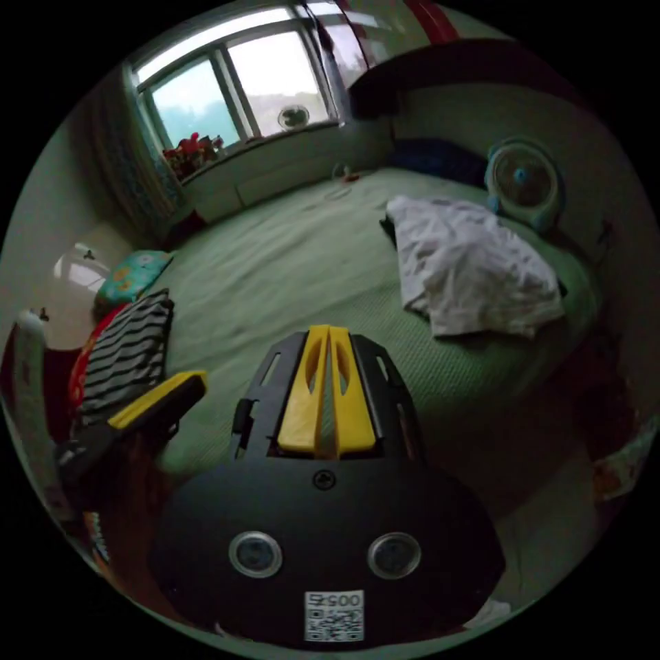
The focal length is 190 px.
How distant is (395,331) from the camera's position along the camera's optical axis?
0.313 metres

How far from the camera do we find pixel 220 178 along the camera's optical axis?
1171 millimetres

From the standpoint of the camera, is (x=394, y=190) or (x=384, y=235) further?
(x=394, y=190)

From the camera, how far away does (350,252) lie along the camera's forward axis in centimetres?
46.8

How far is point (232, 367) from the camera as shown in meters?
0.358

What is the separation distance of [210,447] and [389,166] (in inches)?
80.66

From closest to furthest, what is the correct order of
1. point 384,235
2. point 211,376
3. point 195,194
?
point 211,376 → point 384,235 → point 195,194

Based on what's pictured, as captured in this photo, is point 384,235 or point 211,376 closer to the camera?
point 211,376

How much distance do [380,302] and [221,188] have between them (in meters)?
1.840

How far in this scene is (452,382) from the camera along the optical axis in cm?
24.6

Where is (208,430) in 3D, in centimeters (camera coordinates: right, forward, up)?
(-23.5, 29.6, -18.3)

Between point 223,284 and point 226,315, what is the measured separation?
17.6 centimetres

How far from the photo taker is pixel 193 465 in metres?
0.265

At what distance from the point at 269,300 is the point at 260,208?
1122mm

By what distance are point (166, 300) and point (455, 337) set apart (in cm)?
74.8

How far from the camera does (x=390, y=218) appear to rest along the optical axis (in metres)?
0.450

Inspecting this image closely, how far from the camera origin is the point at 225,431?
289 millimetres

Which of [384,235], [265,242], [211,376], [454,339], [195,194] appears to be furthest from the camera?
[195,194]

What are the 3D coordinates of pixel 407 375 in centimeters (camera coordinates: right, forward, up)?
(11.0, 26.9, -6.0)

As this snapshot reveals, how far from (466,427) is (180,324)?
0.728m

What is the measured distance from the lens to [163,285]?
0.804 m

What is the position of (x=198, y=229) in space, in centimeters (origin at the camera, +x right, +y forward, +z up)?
(-126.8, 140.6, 98.1)

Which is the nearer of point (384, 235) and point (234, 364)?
point (234, 364)
